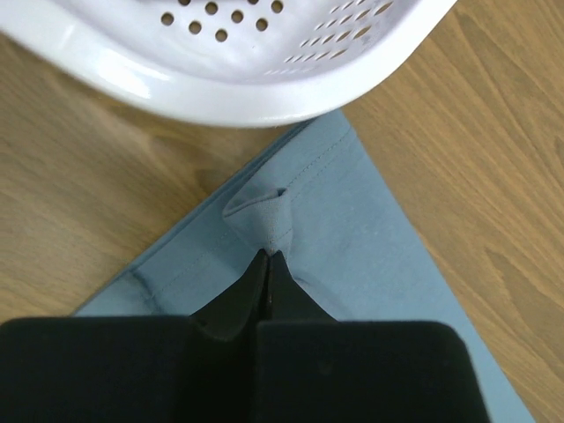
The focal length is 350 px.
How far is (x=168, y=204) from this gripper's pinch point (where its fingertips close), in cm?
6.1

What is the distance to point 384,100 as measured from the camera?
7.81 inches

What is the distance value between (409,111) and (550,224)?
0.155 metres

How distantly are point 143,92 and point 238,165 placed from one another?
0.098m

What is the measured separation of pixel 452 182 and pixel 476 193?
23mm

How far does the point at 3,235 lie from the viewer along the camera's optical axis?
15.3 cm

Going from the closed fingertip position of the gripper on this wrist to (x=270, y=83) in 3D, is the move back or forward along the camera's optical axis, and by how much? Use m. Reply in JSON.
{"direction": "back", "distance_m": 0.057}

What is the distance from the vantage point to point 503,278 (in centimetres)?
25.3

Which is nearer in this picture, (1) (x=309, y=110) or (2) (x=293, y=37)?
(1) (x=309, y=110)

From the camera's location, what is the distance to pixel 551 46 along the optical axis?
0.229 meters

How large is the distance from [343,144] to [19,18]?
0.498 ft

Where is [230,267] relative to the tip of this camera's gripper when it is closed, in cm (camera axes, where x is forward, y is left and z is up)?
(3.7, 2.3, -0.9)

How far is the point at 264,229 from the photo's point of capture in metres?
0.159

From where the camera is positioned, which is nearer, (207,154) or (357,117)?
(207,154)

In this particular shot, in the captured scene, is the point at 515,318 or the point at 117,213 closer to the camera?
the point at 117,213

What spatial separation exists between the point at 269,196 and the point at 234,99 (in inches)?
3.60

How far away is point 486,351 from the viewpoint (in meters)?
0.261

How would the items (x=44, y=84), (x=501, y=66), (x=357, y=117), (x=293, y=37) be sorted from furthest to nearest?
(x=501, y=66), (x=357, y=117), (x=293, y=37), (x=44, y=84)

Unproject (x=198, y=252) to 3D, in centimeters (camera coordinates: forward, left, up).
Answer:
(18.0, 4.5, -1.9)

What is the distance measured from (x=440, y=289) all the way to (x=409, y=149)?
0.100 m

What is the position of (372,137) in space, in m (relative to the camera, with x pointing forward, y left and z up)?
(0.200, -0.051, 0.046)

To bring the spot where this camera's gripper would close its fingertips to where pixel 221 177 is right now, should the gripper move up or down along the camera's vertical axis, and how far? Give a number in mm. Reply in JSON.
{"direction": "up", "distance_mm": 38}

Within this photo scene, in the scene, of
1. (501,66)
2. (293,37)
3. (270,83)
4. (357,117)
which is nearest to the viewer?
(270,83)

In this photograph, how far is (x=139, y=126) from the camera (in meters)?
0.162

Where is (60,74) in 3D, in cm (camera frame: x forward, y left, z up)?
(14.9, 9.8, 6.2)

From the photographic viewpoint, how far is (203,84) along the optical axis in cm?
8.6

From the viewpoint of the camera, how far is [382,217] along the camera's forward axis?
21.1 cm
